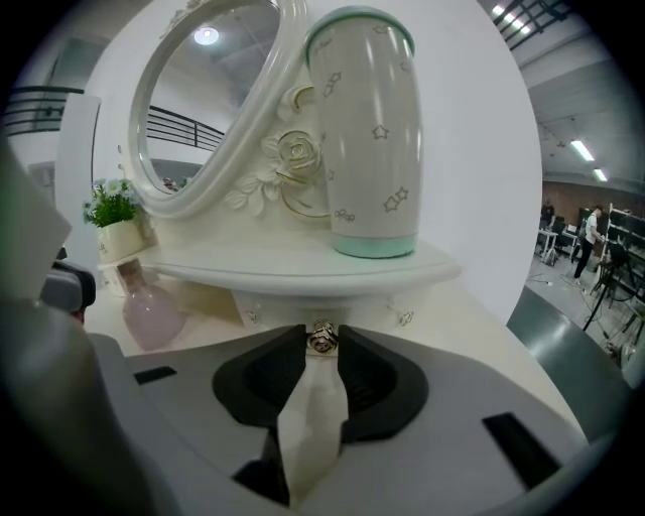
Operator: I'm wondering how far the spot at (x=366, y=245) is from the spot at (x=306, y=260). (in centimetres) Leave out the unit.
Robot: 4.6
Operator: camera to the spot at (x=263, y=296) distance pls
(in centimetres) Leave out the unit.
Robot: 11.5
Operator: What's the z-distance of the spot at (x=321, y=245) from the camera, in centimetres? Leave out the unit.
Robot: 13.6
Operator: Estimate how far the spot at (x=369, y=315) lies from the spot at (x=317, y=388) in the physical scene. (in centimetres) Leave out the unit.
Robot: 7.7
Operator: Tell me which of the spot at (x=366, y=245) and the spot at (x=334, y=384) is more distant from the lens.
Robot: spot at (x=334, y=384)
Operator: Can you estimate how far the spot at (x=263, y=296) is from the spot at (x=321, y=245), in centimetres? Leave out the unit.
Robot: 6.6
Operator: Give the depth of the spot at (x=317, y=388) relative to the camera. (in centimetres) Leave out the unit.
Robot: 10.4
